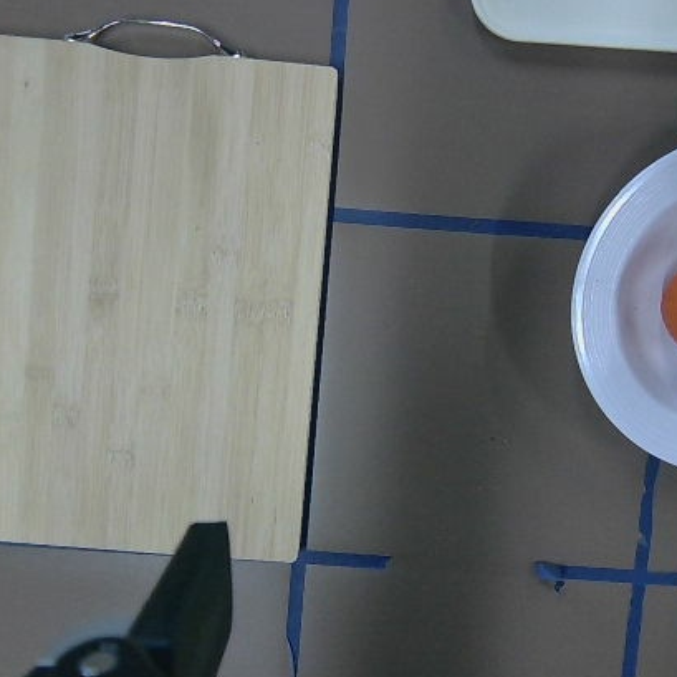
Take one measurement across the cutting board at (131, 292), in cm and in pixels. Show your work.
Actual span: about 32.9 cm
Edges: (111, 549), (150, 59)
Span in the image = sqrt((150 - 111)^2 + (549 - 59)^2) = 492 px
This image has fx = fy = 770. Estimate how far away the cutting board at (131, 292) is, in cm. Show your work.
Depth = focal length * actual span / span in the image = 770 * 32.9 / 492 = 51.5 cm
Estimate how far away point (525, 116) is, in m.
0.52
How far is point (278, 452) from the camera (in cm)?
51.8
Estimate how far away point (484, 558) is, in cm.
54.0
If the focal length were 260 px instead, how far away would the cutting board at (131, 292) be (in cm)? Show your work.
Depth = focal length * actual span / span in the image = 260 * 32.9 / 492 = 17.4 cm
